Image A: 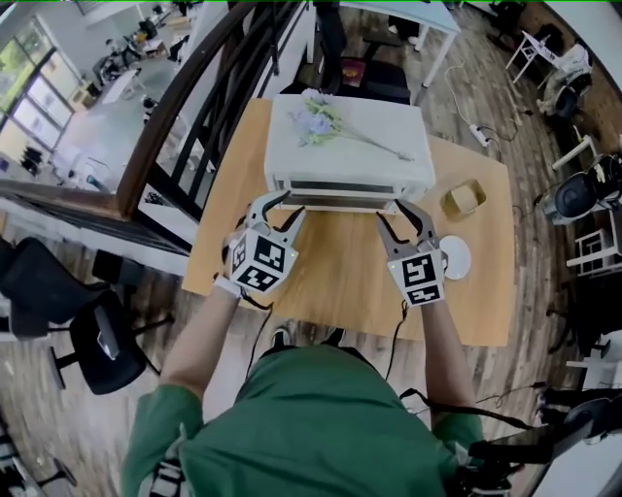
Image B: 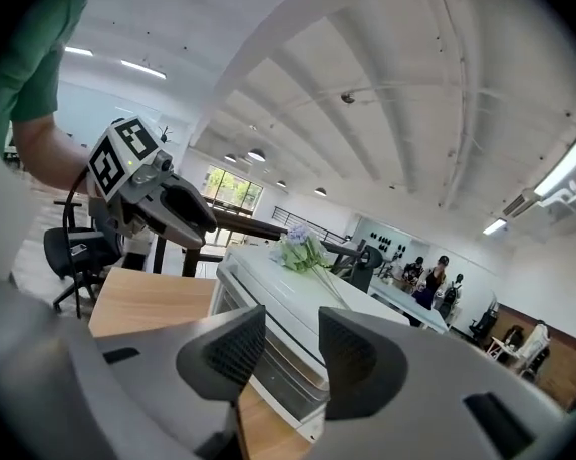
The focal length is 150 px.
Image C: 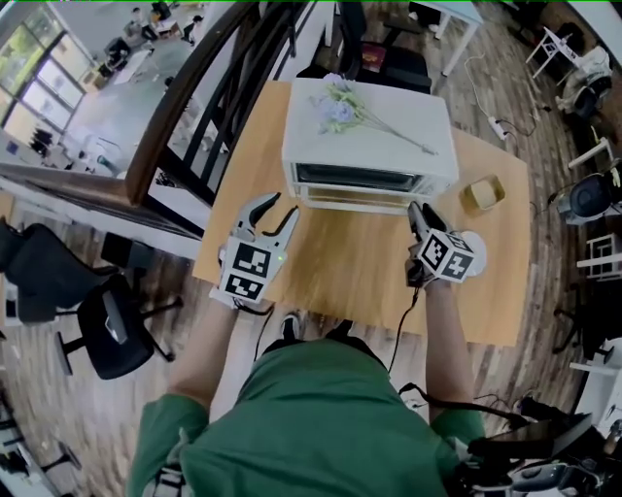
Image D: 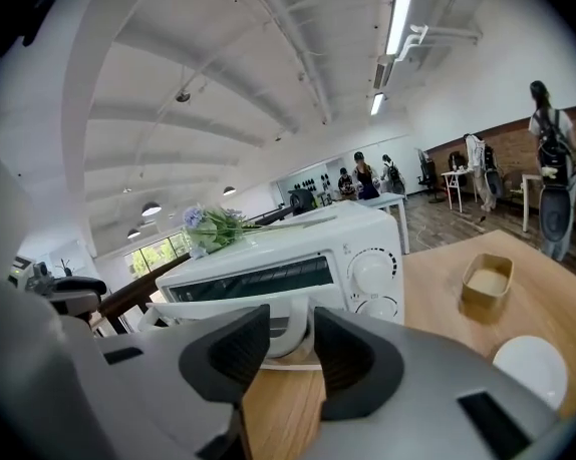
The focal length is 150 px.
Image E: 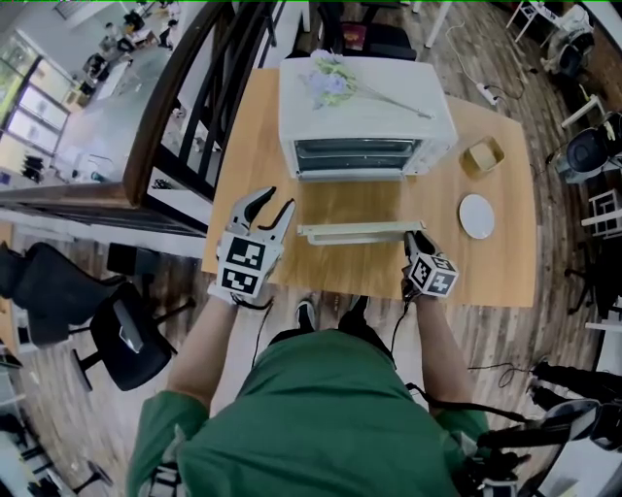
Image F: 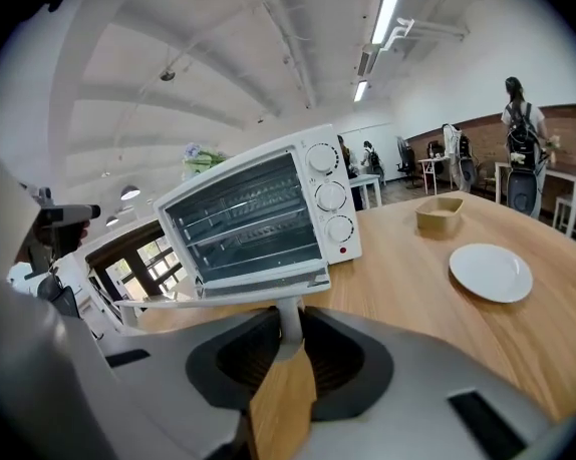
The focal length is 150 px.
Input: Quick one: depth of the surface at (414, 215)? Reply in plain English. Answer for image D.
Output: The distance from the camera to the surface at (414, 215) is 3.03 m.
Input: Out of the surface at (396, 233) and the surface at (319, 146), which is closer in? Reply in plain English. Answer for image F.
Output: Comparing how far the surface at (396, 233) and the surface at (319, 146) are from the camera, the nearer is the surface at (319, 146).
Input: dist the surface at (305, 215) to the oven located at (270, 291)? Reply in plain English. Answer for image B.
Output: Measured in 3D, the distance from the surface at (305, 215) to the oven located at (270, 291) is 7.50 m.
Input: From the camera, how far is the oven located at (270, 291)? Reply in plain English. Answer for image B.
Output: The oven located at (270, 291) lies at roughly 0.26 m from the camera.
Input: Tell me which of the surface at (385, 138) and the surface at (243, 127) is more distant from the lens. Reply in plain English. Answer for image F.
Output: Comparing how far the surface at (385, 138) and the surface at (243, 127) are from the camera, the farther is the surface at (243, 127).
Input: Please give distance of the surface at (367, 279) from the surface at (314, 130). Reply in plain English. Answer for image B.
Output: Taking depth into account, the surface at (367, 279) and the surface at (314, 130) are 4.93 m apart.
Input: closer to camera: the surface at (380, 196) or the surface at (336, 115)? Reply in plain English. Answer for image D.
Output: Between the surface at (380, 196) and the surface at (336, 115), the one more in the foreground is the surface at (380, 196).
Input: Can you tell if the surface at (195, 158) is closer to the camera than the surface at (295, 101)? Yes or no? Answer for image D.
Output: No.
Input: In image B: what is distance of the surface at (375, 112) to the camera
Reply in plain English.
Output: The surface at (375, 112) sits 2.52 m from the camera.
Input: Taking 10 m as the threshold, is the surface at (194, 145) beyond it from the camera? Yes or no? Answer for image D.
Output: No.
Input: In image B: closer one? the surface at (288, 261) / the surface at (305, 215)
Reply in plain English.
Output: Comparing how far the surface at (288, 261) and the surface at (305, 215) are from the camera, the nearer is the surface at (288, 261).
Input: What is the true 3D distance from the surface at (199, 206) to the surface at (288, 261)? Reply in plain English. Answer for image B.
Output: The direct distance between the surface at (199, 206) and the surface at (288, 261) works out to 0.21 m.
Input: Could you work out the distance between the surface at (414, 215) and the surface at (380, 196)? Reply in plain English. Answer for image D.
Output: The distance from the surface at (414, 215) to the surface at (380, 196) is 1.97 m.
